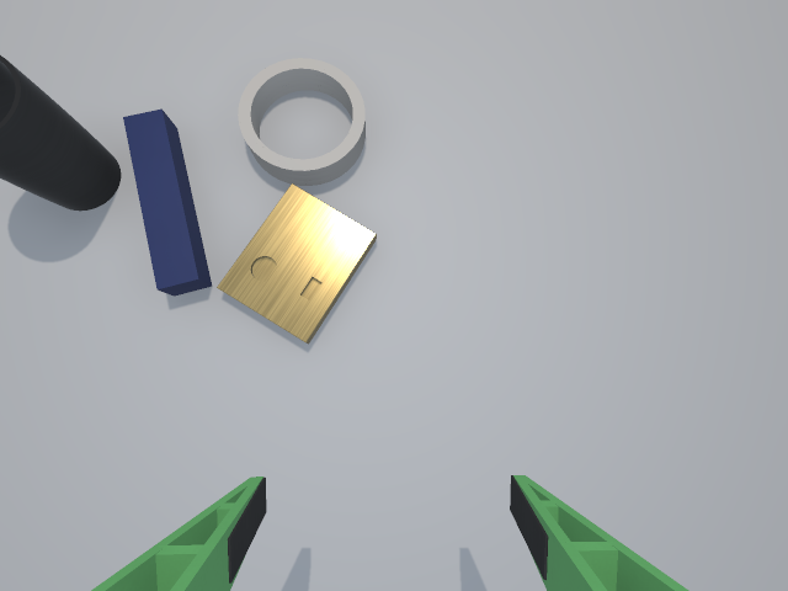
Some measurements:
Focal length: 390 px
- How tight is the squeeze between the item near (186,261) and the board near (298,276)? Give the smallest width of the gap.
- About 0.9 cm.
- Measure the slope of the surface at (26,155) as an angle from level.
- About 89 degrees.
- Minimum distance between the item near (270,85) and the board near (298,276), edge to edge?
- About 0.5 cm.
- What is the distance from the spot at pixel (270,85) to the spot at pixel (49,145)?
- About 14.9 cm.
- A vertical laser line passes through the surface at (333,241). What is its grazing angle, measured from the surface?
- About 90 degrees.
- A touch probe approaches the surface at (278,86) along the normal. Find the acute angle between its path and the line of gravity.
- About 90 degrees.
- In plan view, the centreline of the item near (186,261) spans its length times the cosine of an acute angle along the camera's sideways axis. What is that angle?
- About 74 degrees.
